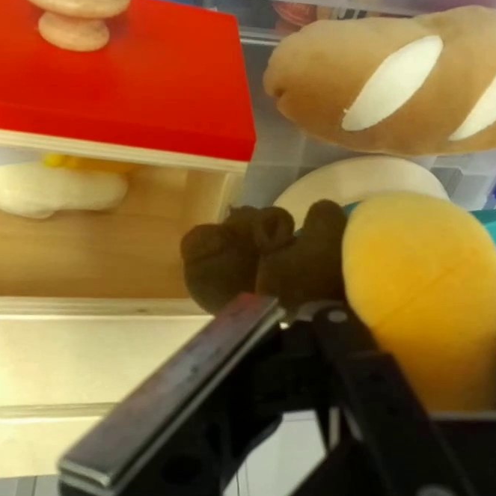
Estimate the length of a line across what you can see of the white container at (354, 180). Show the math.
True span ≈ 9.0 cm
Edges: (273, 202), (431, 173)
Apparent span = sqrt((431 - 273)^2 + (202 - 173)^2) = 161 px
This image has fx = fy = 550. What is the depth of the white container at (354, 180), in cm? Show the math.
Depth = focal length * true span / apparent span = 550 * 9.0 / 161 = 30.7 cm
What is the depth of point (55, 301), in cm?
19.8
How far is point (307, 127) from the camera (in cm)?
23.4
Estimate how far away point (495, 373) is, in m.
0.106
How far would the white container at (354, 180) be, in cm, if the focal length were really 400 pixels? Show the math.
Depth = focal length * true span / apparent span = 400 * 9.0 / 161 = 22.4 cm
